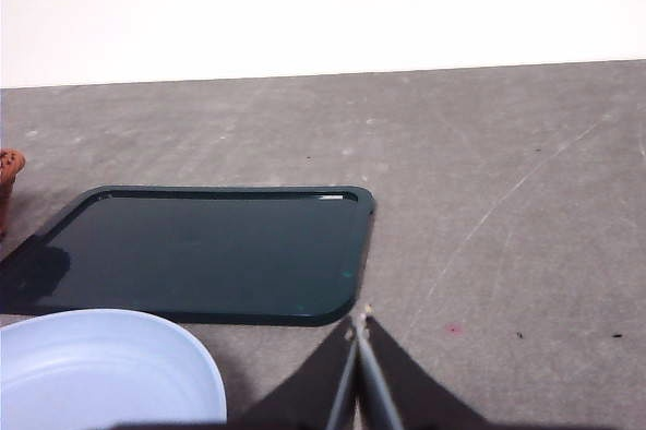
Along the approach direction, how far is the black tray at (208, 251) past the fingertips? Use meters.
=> approx. 0.227 m
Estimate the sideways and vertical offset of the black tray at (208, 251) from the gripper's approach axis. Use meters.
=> left 0.109 m and down 0.071 m
